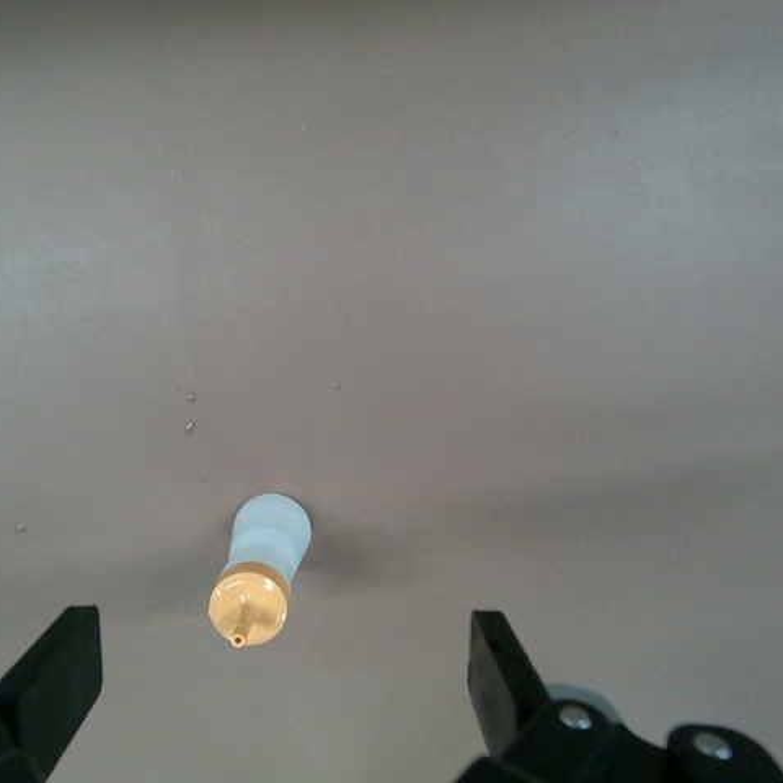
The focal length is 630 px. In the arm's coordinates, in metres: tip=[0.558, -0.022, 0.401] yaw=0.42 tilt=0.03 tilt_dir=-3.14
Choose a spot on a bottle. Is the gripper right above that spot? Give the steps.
Bottle: pixel (261, 573)
Going straight down, the gripper lands at: (328, 413)
Gap right in the image ≈ -0.042 m
Gap up in the image ≈ -0.084 m
Image right, in the arm's axes = (cos(yaw), sin(yaw)) = (cos(0.42), sin(0.42)) = (0.913, 0.408)
Image up, in the arm's axes = (-sin(yaw), cos(yaw)) = (-0.408, 0.913)
Move = gap right × image right + gap up × image up = -0.042 × (0.913, 0.408) + (-0.084) × (-0.408, 0.913) = (-0.004, -0.094) m
New position = tip + move = (0.558, -0.022) + (-0.004, -0.094) = (0.554, -0.116) m
Distance to move = √((-0.004)² + (-0.094)²) = 0.094 m
Lined up (within 0.02 m)? 0.094 ≥ 0.02, so no
